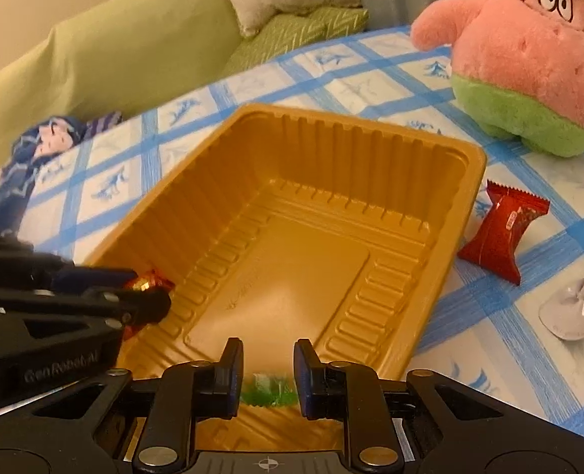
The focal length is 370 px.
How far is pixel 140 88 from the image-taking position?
3.789 ft

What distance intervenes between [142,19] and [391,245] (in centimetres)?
119.8

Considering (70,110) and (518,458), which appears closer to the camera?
(518,458)

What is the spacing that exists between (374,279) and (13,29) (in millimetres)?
1542

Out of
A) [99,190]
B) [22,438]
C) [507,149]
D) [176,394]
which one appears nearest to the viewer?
[22,438]

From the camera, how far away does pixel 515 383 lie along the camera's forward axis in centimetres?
18.5

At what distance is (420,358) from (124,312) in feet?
0.56

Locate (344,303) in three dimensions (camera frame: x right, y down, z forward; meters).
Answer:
(0.035, 0.044, 0.250)

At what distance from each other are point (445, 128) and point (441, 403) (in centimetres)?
34.0

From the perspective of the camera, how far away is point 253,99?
47.0 cm

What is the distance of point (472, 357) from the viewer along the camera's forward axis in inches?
8.07

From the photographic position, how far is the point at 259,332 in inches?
9.74

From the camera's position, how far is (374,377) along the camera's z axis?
0.287 ft

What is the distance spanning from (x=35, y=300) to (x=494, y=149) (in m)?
0.37

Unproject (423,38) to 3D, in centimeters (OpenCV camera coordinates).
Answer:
(12.9, -19.2, 31.2)

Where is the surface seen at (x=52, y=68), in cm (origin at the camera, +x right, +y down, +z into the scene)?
(-81.0, -59.8, 100.8)

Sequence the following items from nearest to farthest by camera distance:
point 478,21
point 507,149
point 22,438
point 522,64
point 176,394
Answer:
point 22,438 → point 176,394 → point 522,64 → point 478,21 → point 507,149

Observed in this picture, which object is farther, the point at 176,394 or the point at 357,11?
the point at 357,11

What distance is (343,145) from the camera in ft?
0.95

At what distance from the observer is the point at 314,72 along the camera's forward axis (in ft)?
1.59

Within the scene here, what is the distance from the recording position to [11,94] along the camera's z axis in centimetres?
99.0

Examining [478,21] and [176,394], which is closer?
[176,394]

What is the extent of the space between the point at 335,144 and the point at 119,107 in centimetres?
114.8
